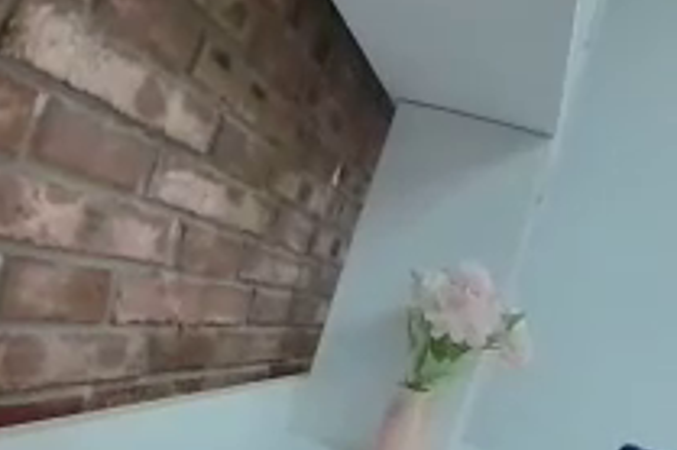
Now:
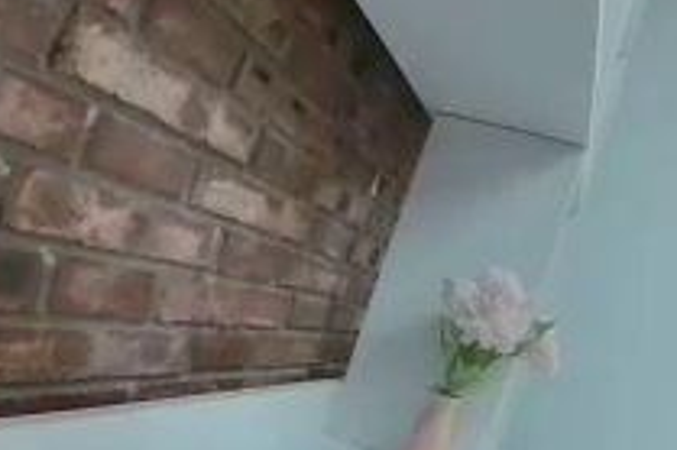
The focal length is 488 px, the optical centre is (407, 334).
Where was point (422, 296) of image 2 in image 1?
[388, 288]
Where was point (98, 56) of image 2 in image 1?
[48, 39]
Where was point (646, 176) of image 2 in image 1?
[607, 166]
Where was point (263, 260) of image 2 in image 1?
[223, 254]
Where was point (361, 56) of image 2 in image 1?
[323, 41]
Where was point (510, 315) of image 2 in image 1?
[480, 308]
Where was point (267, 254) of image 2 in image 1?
[226, 247]
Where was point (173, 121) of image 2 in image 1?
[128, 108]
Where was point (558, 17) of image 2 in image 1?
[534, 5]
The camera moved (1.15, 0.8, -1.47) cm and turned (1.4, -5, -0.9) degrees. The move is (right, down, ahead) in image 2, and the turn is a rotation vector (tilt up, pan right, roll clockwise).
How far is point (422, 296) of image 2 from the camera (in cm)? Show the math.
In image 1: (388, 288)
Lens distortion: small
Corrected for the turn = (388, 288) rotated by (-1.4, 5, 0.9) degrees = (431, 300)
Parallax in x = 431 − 422 = 9 px, too small to triangulate
Depth by eye ≈ 68.4 cm
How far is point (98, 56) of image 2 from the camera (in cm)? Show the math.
In image 1: (48, 39)
Lens distortion: too large to triangulate
Depth by eye ≈ 30.1 cm
